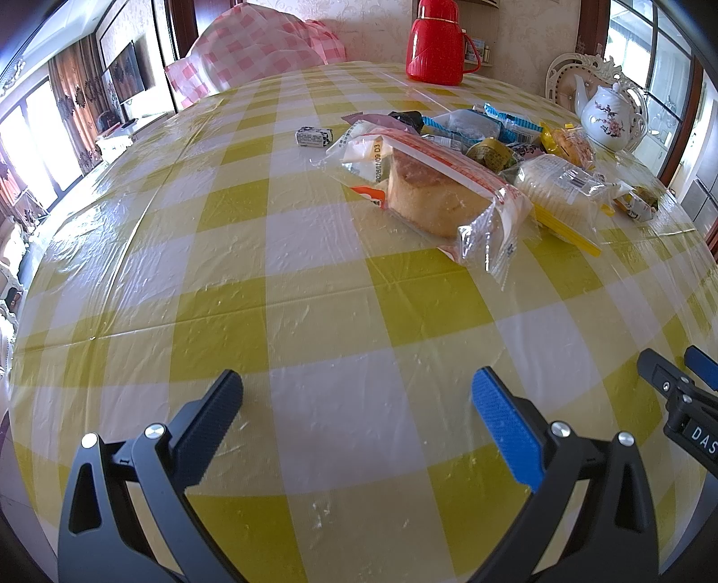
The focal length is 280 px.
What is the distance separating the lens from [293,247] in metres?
0.163

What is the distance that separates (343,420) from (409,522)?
0.052 meters

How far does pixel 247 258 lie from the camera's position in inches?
6.22

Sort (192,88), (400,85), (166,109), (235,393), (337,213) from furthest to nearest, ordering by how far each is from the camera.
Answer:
(166,109) → (192,88) → (400,85) → (337,213) → (235,393)

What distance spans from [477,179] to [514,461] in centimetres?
13.3

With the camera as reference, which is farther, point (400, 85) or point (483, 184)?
point (400, 85)

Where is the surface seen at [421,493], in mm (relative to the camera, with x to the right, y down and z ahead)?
(25, 78, 86)

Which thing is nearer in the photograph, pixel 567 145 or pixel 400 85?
pixel 567 145

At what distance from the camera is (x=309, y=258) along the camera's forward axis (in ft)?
0.514

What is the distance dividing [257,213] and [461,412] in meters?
0.178

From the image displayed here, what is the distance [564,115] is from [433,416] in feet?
2.727

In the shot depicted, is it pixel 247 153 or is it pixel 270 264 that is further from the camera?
pixel 247 153

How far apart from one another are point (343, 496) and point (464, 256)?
140mm

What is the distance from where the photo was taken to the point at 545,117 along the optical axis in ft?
1.343

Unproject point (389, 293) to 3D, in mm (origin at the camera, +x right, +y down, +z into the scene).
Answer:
(16, -1, 142)

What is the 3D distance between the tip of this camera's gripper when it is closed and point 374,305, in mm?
32

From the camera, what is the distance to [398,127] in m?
0.238

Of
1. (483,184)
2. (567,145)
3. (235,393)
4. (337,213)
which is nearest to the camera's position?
(235,393)

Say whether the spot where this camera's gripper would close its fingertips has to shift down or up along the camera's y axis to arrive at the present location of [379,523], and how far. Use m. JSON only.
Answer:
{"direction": "down", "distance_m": 0.053}

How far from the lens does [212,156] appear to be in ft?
0.837

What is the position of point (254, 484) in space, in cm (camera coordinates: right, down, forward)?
(-4.2, 7.7, 8.8)

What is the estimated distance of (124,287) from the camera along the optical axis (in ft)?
0.481

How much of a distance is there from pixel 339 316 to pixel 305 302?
1.9 cm

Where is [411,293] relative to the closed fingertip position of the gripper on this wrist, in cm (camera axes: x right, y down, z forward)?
(2.8, -3.6, 1.2)

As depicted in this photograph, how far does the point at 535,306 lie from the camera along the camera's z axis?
0.136m

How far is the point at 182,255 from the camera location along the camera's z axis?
16.2 centimetres

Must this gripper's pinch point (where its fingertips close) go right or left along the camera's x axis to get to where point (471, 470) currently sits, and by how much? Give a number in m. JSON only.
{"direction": "right", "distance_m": 0.047}
